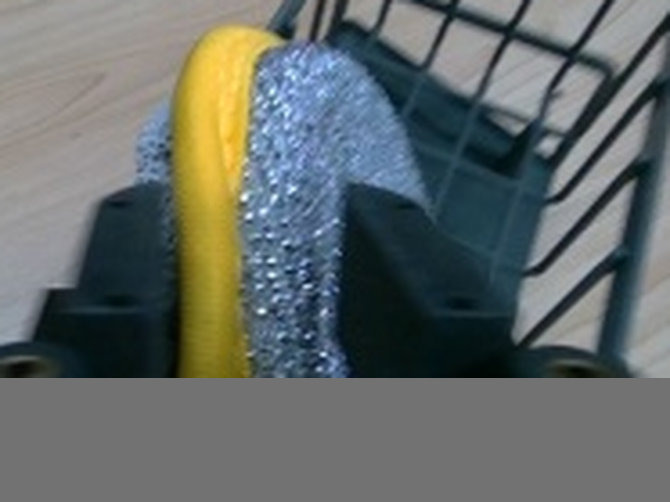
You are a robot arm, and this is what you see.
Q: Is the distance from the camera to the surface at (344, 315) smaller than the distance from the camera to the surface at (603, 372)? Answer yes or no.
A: No
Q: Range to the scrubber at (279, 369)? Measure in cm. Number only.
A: 10.1
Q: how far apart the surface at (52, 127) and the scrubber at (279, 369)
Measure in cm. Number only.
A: 20.6
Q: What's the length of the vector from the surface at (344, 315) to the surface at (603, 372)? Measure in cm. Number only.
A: 3.5
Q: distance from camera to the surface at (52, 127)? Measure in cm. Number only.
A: 27.6
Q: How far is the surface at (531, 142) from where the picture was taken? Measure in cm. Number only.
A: 26.1
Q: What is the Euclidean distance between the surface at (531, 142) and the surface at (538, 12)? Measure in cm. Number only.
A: 12.3
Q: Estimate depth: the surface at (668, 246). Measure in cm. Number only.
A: 30.4
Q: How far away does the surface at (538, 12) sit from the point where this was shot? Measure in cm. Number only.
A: 36.5
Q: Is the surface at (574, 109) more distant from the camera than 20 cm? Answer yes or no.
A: Yes
